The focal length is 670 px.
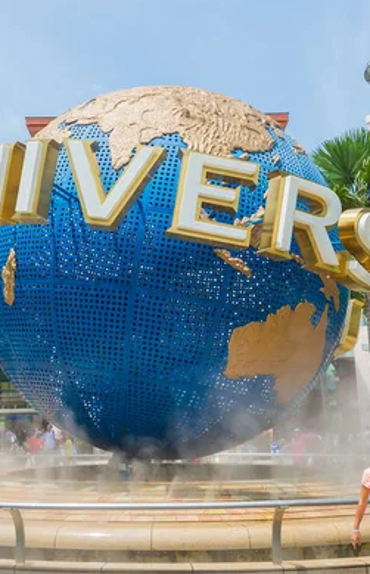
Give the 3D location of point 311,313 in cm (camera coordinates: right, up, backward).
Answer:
(154, -32, -823)

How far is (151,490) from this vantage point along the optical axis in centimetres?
774

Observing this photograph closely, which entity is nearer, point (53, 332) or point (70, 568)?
point (70, 568)

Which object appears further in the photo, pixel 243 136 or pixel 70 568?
pixel 243 136

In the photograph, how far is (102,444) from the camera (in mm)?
8673

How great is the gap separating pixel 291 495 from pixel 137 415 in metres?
1.94

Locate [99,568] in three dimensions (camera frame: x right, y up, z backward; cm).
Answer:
(-68, -224, -539)

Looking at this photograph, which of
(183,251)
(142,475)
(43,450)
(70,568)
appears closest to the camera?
(70,568)

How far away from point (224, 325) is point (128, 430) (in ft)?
6.00

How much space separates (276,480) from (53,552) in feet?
13.3

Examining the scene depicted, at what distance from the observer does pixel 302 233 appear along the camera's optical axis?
7.62 m

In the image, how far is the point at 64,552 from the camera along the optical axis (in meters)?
5.63

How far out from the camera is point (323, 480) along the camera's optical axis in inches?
352

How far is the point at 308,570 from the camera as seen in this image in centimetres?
547

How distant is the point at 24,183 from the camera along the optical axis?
706 cm

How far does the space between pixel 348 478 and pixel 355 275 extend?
2.96m

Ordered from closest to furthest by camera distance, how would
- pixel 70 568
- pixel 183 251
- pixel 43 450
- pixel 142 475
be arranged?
pixel 70 568
pixel 183 251
pixel 142 475
pixel 43 450

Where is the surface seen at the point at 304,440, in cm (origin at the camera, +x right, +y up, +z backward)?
(312, -400, -1786)

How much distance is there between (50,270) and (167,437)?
2478mm

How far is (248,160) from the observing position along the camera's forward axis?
322 inches

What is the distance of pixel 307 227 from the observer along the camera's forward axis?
7470 millimetres

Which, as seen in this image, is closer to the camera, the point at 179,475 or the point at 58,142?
the point at 58,142

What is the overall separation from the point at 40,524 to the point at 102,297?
2.58 m
